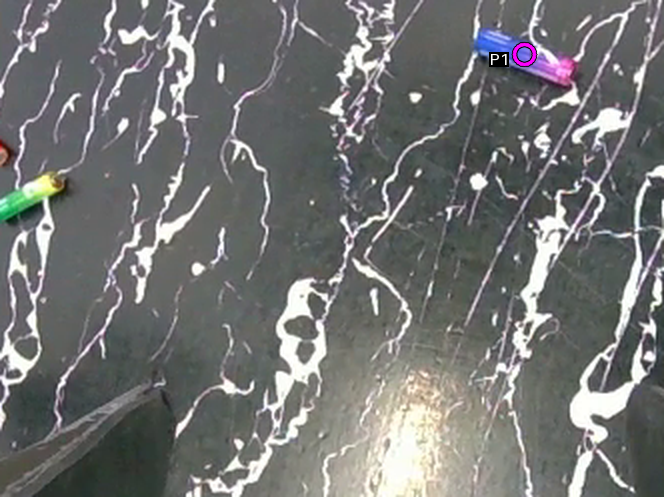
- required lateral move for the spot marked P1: right
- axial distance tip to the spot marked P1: 196 mm
